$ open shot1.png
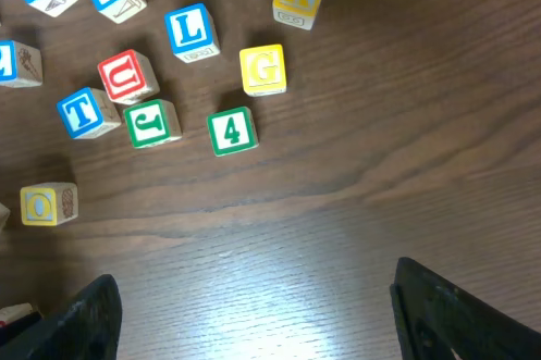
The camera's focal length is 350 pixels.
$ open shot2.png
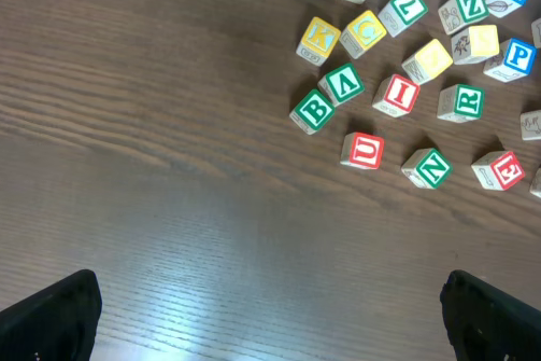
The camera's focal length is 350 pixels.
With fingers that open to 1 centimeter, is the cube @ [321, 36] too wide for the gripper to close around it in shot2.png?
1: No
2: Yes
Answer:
2
